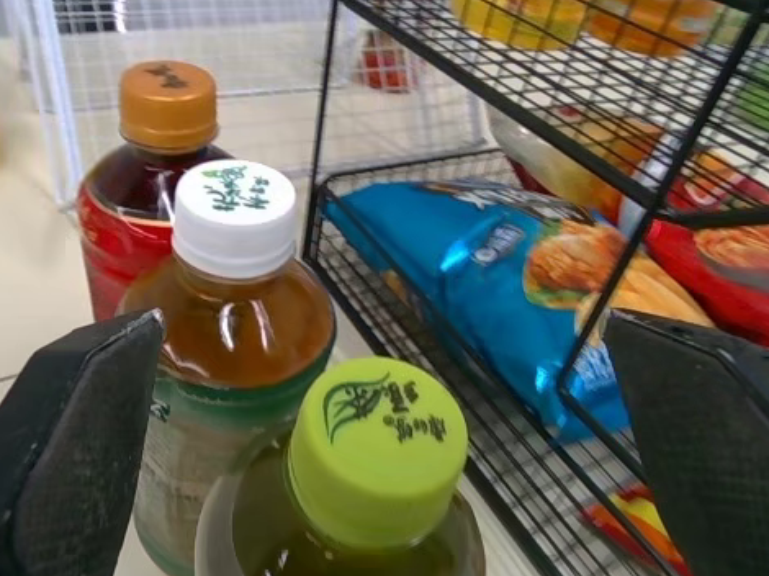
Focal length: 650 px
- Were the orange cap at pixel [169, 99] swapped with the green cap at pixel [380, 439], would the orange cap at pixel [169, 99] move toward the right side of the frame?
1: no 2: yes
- 2
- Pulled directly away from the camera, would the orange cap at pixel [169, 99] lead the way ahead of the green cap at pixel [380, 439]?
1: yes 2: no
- 1
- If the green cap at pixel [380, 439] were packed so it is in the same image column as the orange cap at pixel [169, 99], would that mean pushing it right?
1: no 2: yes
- 1
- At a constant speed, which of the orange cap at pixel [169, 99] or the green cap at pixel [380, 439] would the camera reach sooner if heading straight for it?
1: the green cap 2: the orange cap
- 1
